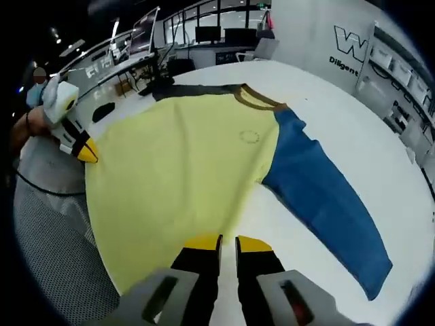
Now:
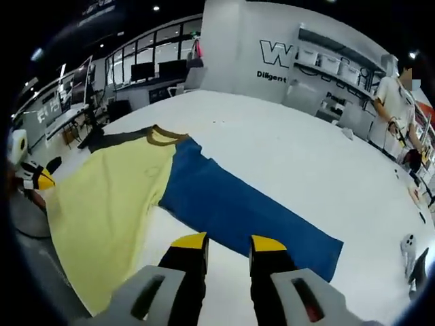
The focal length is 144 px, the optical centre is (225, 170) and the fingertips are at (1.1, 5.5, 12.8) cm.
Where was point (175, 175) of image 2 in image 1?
[281, 150]
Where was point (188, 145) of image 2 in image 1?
[291, 117]
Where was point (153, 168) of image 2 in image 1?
[248, 132]
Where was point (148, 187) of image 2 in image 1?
[248, 156]
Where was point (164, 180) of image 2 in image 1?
[270, 154]
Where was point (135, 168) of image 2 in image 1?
[226, 128]
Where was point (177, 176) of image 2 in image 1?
[283, 151]
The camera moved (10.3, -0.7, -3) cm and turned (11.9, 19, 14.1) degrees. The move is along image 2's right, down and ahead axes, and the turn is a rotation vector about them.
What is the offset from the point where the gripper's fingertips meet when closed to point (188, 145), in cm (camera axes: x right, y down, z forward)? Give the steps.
In image 1: (291, 117)
Lens distortion: too large to triangulate
Depth by eye ≈ 34.0 cm
Right of the camera ≈ -9.1 cm
Down from the camera ≈ -6.0 cm
Offset = (right, down, depth) − fingertips = (-9.1, -6.0, 34.0) − (1.1, 5.5, 12.8) = (-10.2, -11.5, 21.2) cm
Between the fingers? no
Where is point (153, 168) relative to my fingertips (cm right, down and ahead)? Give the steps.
In image 1: (248, 132)
Lens distortion: too large to triangulate
Depth by eye ≈ 27.4 cm
Right of the camera ≈ -15.2 cm
Down from the camera ≈ -0.4 cm
Offset = (right, down, depth) − fingertips = (-15.2, -0.4, 27.4) − (1.1, 5.5, 12.8) = (-16.3, -5.9, 14.6) cm
Between the fingers? no
